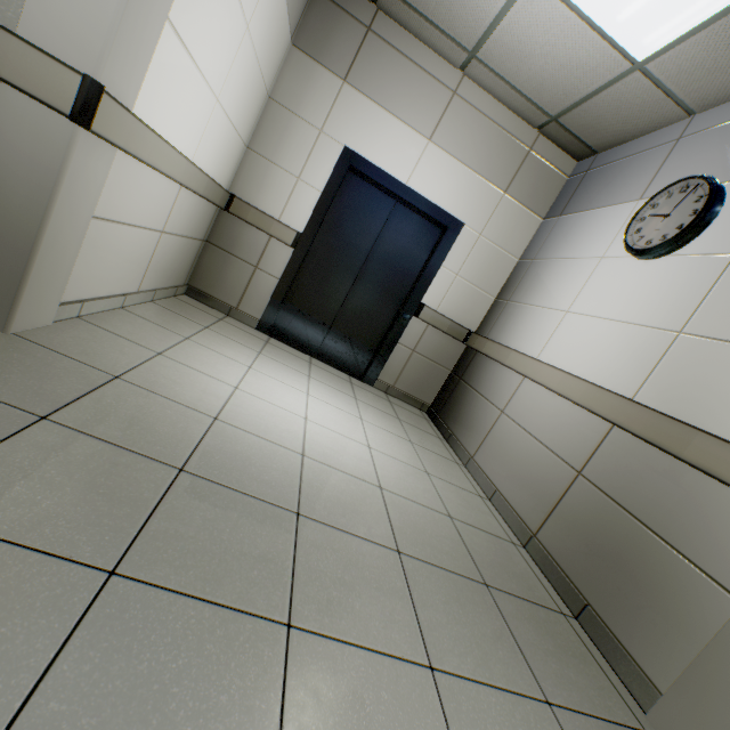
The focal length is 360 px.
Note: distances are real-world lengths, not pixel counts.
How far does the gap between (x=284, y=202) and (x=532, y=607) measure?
3.86 meters

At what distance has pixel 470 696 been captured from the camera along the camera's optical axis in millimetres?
1155

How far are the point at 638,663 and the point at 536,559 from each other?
2.22ft

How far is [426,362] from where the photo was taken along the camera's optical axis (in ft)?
14.5

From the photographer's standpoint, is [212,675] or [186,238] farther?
[186,238]

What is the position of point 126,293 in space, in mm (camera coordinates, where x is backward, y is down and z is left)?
(-2639, -515, 1728)

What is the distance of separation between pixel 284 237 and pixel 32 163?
7.94ft

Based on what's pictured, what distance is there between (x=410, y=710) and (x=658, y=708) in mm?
1214

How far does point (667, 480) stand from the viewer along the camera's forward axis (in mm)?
1821

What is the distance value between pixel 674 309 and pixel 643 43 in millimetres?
1860

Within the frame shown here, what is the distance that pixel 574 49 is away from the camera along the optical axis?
2777 mm

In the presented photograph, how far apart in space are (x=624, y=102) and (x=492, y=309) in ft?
6.79

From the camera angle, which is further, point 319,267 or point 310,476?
point 319,267

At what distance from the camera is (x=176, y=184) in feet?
8.42

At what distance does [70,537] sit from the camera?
975 millimetres

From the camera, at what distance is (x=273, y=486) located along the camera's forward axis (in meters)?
1.63

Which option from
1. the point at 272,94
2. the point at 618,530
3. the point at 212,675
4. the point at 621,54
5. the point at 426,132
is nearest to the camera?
the point at 212,675

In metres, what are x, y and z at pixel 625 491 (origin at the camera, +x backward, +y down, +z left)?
(-1.98, 0.68, -1.41)

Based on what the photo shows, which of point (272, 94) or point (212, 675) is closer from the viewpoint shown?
point (212, 675)

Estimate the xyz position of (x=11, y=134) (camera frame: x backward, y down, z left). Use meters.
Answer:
(-1.46, -0.93, 1.42)

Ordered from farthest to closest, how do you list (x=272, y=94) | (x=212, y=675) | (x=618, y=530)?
(x=272, y=94) → (x=618, y=530) → (x=212, y=675)

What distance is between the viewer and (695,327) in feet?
6.70

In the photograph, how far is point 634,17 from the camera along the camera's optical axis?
7.70 feet
